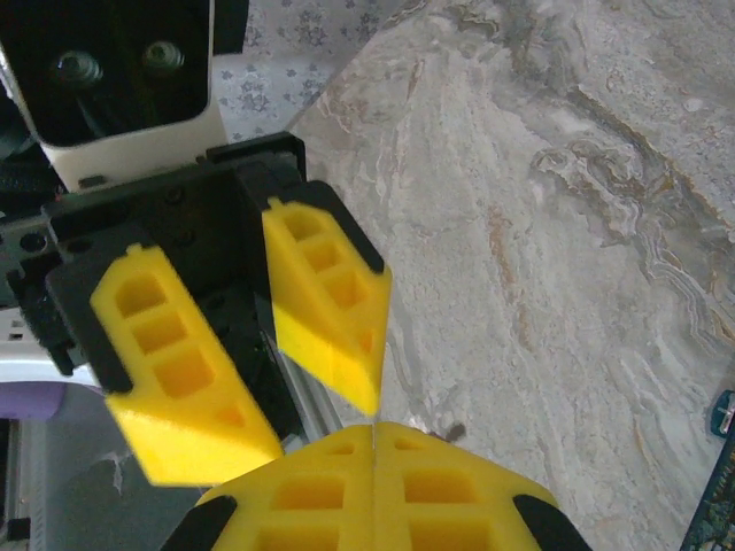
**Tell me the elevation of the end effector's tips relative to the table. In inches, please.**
9.6 inches

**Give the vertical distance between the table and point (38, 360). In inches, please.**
7.7 inches

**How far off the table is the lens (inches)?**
12.8 inches

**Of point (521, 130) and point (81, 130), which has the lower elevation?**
point (521, 130)

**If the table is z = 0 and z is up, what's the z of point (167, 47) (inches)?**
11.4 inches

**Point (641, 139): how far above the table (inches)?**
0.0 inches

